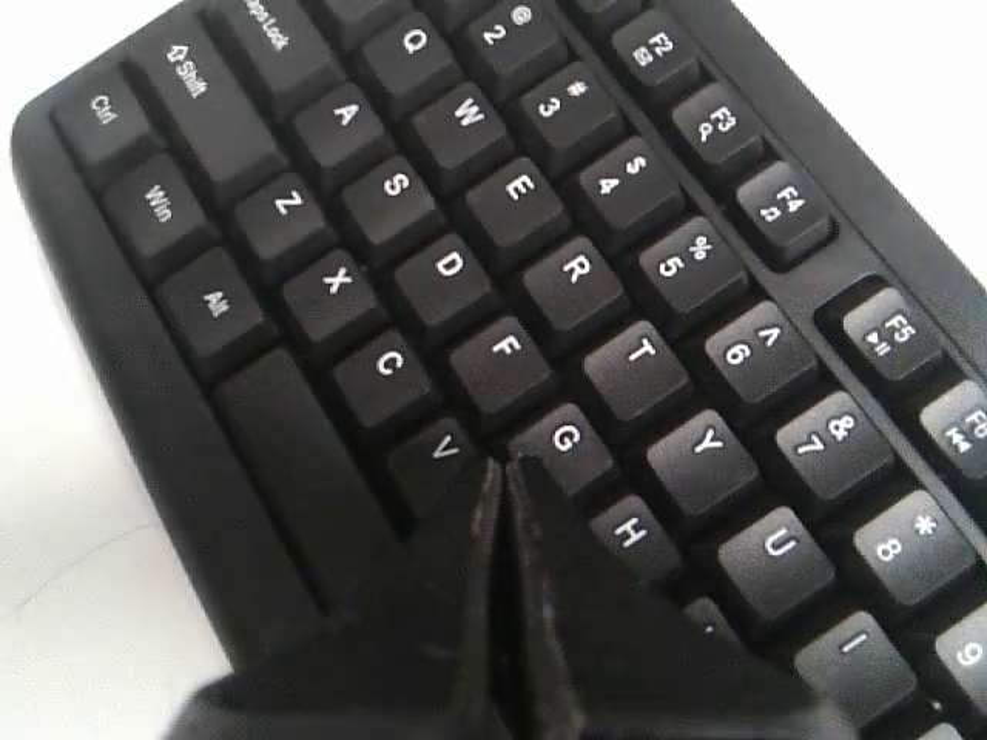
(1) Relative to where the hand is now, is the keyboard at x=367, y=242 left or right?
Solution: left
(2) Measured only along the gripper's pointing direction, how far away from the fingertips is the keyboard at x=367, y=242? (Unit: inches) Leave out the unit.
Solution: 1.6
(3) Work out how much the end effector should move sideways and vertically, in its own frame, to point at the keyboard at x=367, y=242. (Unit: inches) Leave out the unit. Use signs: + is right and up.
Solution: -1.0, 1.6
